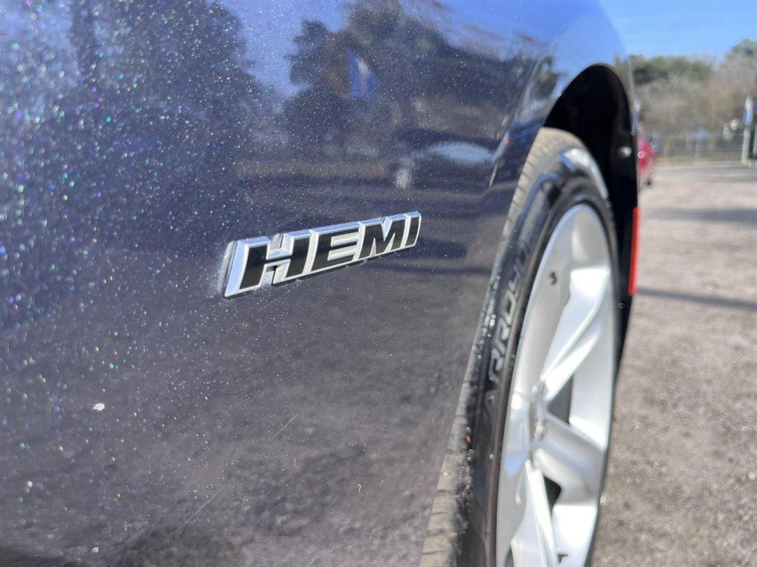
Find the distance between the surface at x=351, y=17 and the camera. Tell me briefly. It's roughly 0.838 m from the lens.
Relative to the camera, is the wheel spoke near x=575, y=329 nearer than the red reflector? Yes
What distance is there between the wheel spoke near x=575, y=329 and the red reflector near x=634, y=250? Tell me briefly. The distance is about 0.270 m.
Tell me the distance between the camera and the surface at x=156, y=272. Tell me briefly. 0.750 m or so.
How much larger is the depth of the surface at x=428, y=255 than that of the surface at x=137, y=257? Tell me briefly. 0.160 m more distance.
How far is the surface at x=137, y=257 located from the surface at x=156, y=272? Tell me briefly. Around 0.019 m, point to point.
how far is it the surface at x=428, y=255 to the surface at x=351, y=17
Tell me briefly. I get 0.227 m.
